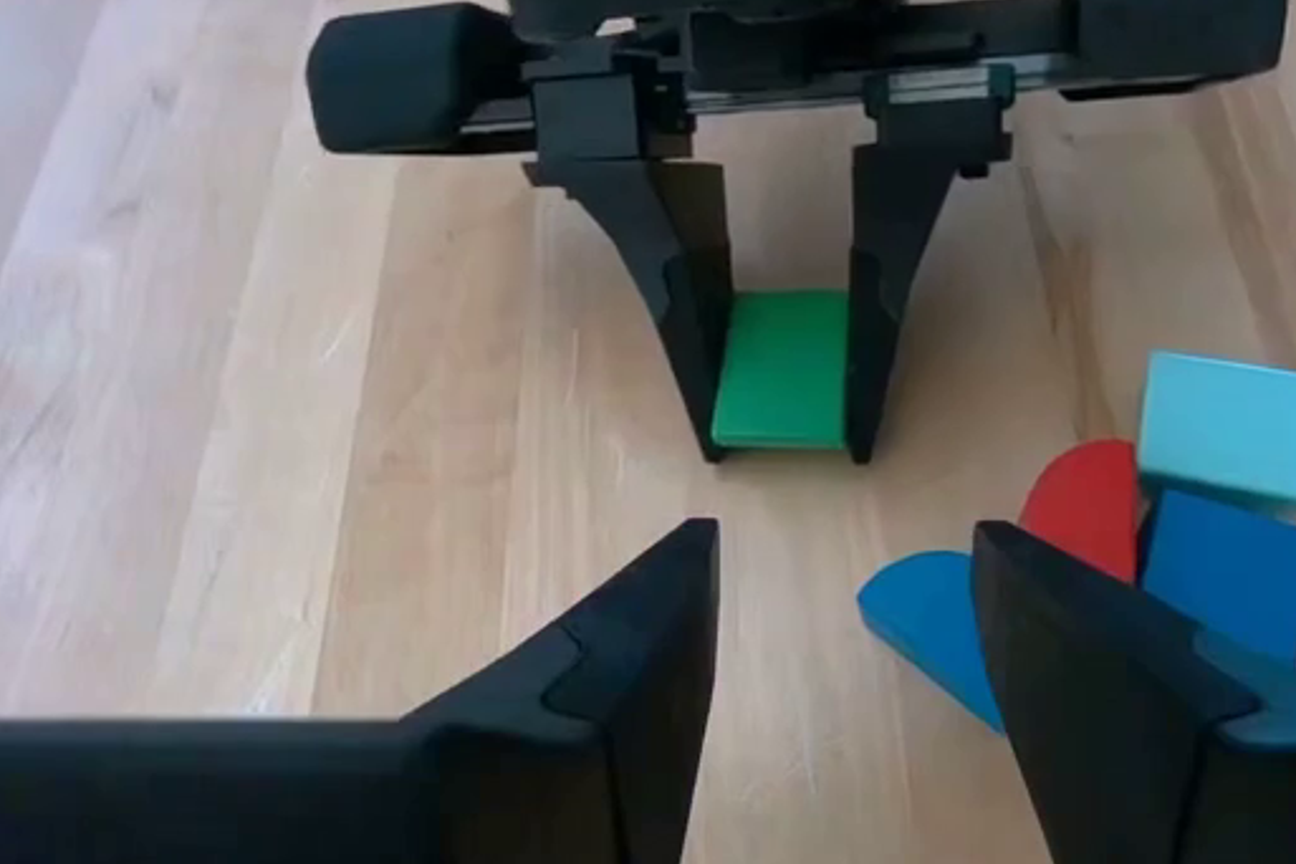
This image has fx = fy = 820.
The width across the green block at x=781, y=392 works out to 2.8 centimetres.
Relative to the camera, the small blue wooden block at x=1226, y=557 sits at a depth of 15.6 centimetres.
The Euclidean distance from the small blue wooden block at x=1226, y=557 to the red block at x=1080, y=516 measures 3.0 centimetres.
